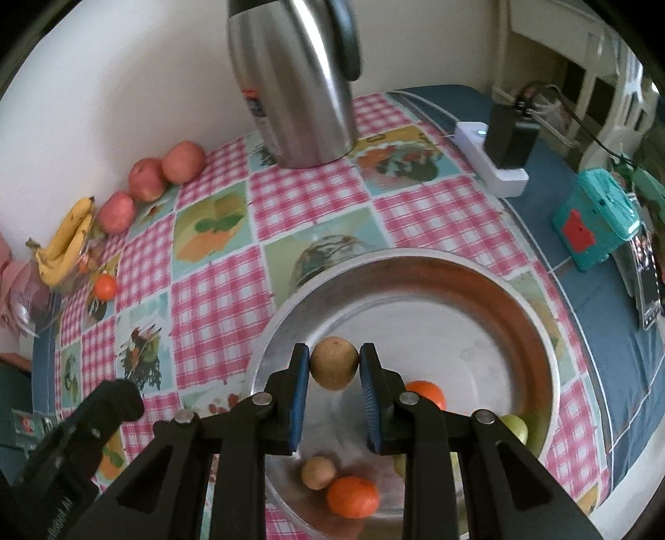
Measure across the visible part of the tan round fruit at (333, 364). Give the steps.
Real span ≈ 2.7 cm
Edge pixels: (329, 390), (338, 336)
Apparent span = √((338 − 329)² + (390 − 336)²) = 55 px
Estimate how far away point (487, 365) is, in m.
0.168
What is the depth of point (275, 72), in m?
0.183
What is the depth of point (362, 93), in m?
0.352
